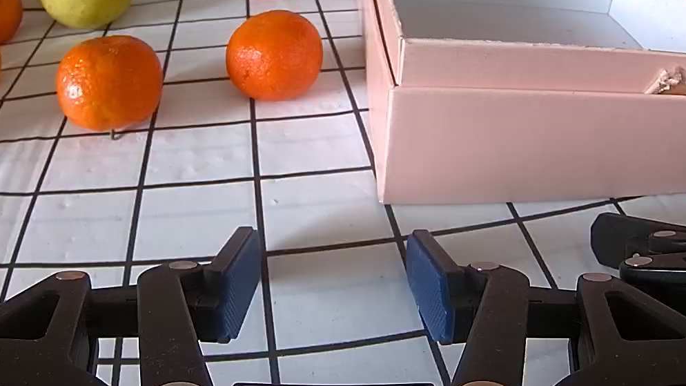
### In a copy of this image mirrored left-to-right, is the large orange at (x=273, y=55) to the left or right of the black grid?
left

### If the large orange at (x=273, y=55) had been mistakenly moved to exactly where the black grid is, which way would it need to go back in the image, left or right?
right

